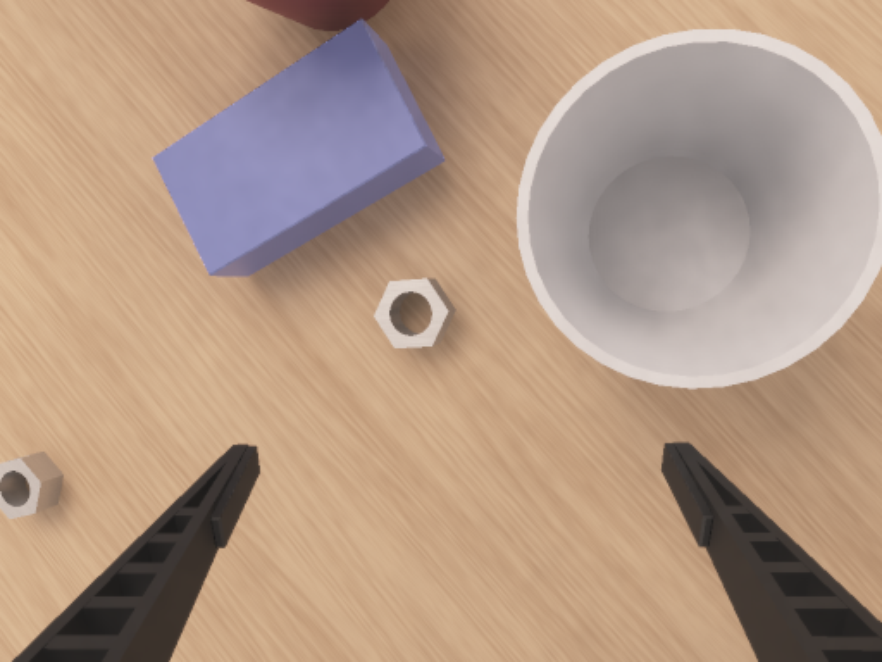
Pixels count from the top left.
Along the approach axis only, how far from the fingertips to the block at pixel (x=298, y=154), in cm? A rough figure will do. 12 centimeters.
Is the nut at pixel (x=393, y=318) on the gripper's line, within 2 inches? Yep.
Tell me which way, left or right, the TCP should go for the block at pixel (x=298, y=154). Left.
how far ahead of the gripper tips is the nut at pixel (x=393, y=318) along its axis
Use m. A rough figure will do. 0.11 meters.
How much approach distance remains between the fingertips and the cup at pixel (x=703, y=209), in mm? 106 millimeters.
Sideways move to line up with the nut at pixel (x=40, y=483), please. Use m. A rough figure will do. Left 0.19 meters.
